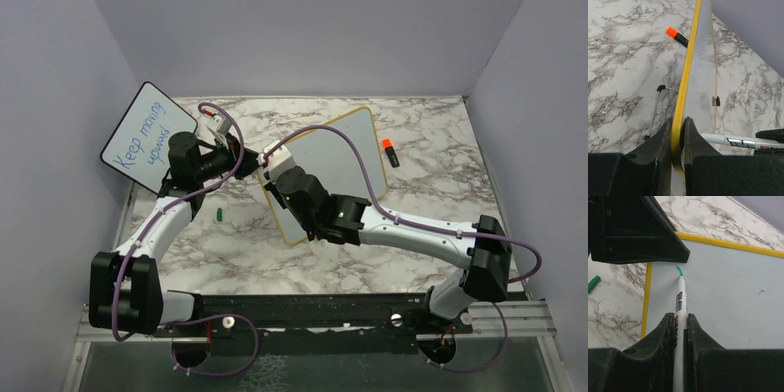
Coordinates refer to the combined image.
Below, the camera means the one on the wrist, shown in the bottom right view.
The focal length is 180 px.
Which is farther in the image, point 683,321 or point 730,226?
point 730,226

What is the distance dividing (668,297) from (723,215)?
42.7 cm

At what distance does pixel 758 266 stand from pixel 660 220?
119mm

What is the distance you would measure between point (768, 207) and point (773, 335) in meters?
0.457

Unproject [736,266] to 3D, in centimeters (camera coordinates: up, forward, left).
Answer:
(3.0, 19.7, -5.7)

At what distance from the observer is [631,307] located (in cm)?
37.8

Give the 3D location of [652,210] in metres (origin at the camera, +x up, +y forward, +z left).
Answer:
(0.064, 0.135, 0.025)

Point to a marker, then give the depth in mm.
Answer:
[679,294], 165 mm

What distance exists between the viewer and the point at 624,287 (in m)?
0.390

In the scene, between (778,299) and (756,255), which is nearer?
(756,255)

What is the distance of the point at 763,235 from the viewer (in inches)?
21.21

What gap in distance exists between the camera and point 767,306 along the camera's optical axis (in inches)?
8.63

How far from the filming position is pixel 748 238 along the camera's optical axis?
1.712 ft

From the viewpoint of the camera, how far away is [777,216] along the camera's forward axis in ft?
1.798

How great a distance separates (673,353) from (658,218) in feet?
0.340

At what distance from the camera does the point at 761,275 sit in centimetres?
20.1

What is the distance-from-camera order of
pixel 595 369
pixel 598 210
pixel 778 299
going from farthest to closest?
pixel 778 299, pixel 598 210, pixel 595 369

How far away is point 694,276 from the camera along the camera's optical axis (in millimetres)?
196
